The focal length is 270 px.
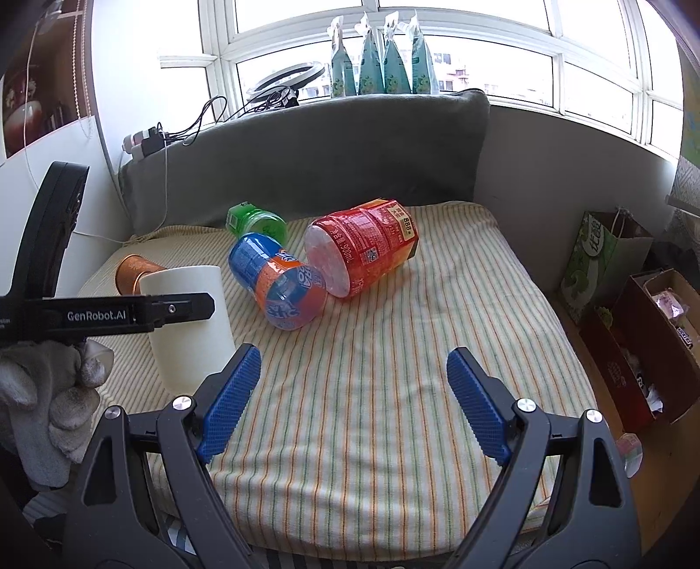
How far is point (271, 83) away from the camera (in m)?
0.672

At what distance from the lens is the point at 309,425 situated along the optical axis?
17.5 cm

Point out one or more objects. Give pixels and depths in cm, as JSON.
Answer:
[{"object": "white cup", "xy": [188, 342], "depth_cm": 16.2}]

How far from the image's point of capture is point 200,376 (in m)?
0.165

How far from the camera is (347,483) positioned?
0.137 meters

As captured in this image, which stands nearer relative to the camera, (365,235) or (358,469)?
(358,469)

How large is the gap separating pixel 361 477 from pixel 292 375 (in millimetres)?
103

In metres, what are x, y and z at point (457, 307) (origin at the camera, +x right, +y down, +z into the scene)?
(0.102, 0.030, 0.246)

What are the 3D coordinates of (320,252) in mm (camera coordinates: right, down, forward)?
(-29, -23, 250)

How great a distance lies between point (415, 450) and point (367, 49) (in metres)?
0.681

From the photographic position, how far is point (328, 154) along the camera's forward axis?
42.9 centimetres

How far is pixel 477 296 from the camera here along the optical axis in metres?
0.253

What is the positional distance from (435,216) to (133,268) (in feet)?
1.484

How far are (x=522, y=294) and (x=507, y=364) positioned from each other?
3.69 inches

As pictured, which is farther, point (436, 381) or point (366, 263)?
point (366, 263)

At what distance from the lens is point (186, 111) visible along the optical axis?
815 mm

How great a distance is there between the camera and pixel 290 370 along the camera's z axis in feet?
0.711

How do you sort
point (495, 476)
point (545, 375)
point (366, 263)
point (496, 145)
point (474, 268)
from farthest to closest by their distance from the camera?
1. point (496, 145)
2. point (474, 268)
3. point (366, 263)
4. point (545, 375)
5. point (495, 476)
